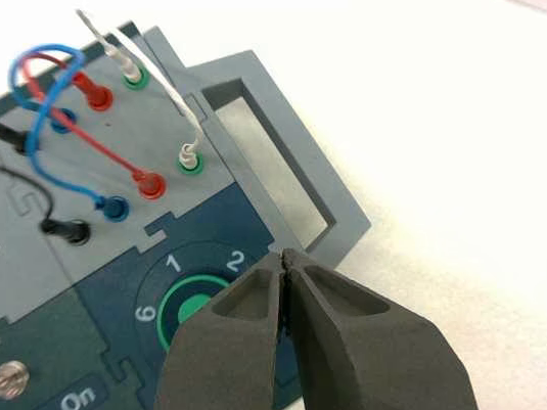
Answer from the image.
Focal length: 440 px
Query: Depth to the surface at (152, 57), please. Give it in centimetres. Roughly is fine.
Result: About 23 cm from the camera.
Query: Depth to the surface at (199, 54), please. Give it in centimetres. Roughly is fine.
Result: About 32 cm from the camera.
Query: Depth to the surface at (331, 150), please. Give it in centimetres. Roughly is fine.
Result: About 31 cm from the camera.
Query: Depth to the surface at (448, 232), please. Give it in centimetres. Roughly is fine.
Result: About 31 cm from the camera.
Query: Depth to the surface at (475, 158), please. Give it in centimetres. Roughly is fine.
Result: About 32 cm from the camera.
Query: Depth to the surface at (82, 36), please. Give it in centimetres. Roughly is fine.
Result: About 31 cm from the camera.
